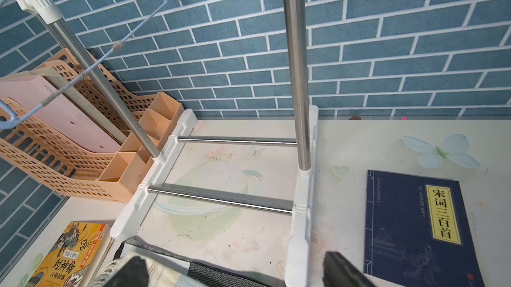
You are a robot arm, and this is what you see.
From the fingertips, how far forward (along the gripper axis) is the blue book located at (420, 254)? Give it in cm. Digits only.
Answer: 15.4
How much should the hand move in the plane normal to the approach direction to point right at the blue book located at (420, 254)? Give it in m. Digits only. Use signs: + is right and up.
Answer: 0.286, -0.195
